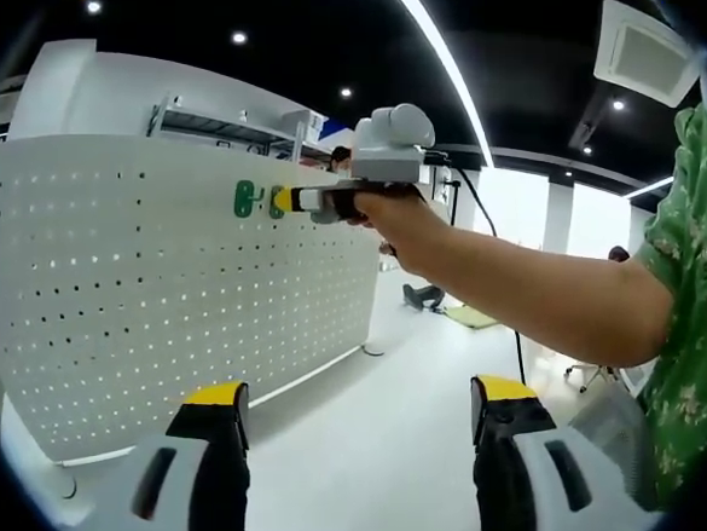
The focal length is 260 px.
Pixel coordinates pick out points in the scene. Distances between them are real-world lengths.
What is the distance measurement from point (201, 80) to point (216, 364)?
2964 mm

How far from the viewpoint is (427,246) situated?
7.89 inches

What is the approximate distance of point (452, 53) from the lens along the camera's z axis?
147.8 cm

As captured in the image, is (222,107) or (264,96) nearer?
(222,107)

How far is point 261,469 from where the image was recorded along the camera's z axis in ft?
0.753

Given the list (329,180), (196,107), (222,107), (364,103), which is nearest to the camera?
(329,180)

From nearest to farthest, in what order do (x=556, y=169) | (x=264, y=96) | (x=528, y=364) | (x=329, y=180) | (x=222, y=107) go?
(x=329, y=180) < (x=528, y=364) < (x=222, y=107) < (x=264, y=96) < (x=556, y=169)

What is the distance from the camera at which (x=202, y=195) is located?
0.232m

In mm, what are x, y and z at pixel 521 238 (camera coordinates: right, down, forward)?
(3780, -593, 4844)

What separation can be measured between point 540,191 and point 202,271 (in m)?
6.339

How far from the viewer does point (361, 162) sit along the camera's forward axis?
215mm

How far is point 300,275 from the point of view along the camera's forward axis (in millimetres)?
385

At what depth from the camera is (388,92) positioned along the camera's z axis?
3049mm

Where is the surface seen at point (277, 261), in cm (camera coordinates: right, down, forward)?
(-10.5, -0.5, 34.3)

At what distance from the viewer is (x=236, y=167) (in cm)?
25.6

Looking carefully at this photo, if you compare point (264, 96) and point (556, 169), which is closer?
point (264, 96)

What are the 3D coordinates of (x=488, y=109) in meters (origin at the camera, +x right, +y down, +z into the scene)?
(2.035, -2.345, 2.926)

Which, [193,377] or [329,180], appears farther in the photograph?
[329,180]

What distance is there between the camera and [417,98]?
10.231 feet

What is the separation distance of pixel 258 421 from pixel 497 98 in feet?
13.057

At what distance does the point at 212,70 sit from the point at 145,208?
301.3 centimetres

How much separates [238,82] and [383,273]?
274.9 centimetres

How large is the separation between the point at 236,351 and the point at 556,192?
21.114ft
